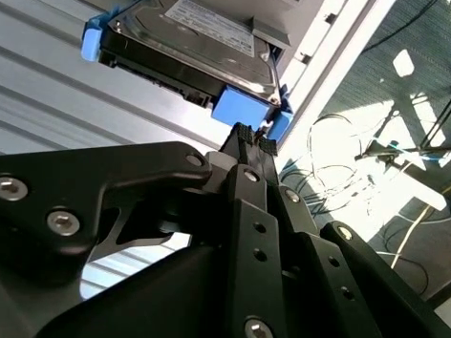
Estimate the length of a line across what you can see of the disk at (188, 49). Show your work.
True size ≈ 9.6 cm
Opposite edges: (116, 16), (278, 90)
Apparent size = √((278 - 116)² + (90 - 16)²) = 178 px
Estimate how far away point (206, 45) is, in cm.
22.1
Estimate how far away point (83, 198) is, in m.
0.080
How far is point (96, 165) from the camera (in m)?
0.091
